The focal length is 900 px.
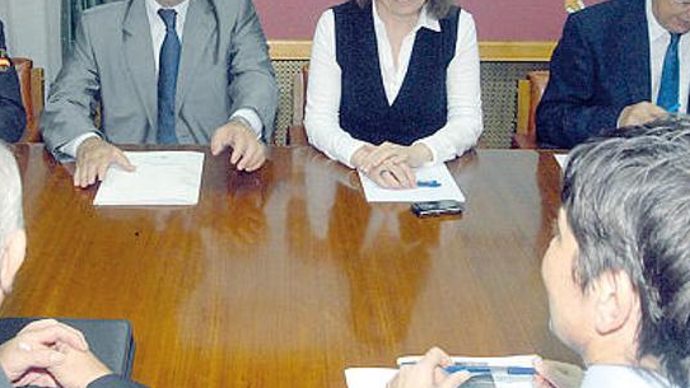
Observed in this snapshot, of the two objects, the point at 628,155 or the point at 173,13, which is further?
the point at 173,13

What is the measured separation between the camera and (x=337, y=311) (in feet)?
5.21

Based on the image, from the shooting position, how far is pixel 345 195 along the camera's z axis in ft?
6.84

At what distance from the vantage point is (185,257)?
176 centimetres

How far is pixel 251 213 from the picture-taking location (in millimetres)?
1970

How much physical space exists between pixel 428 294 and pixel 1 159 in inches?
33.9

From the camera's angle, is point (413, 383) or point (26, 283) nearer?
point (413, 383)

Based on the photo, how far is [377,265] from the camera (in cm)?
175

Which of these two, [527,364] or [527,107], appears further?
[527,107]

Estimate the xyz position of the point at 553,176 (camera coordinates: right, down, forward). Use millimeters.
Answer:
(507, -44, 2238)

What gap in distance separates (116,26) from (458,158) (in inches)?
44.6

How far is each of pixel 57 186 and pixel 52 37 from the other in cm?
210

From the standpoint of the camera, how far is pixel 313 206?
6.61 feet

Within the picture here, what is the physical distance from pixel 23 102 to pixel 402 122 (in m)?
1.24

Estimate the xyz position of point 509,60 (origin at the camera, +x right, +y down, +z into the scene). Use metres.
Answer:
(0.70, -0.57, 3.87)

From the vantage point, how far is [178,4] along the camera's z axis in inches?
110

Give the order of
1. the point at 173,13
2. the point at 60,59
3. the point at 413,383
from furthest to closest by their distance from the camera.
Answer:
the point at 60,59
the point at 173,13
the point at 413,383

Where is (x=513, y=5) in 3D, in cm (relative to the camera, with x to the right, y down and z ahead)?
(70, -78, 377)

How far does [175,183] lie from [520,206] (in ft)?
2.60

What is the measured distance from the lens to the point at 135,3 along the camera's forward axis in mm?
2756

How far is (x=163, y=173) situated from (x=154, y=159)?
12 cm

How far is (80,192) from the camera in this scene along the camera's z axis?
205 centimetres

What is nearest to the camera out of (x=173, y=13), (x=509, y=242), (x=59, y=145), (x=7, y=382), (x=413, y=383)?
(x=7, y=382)
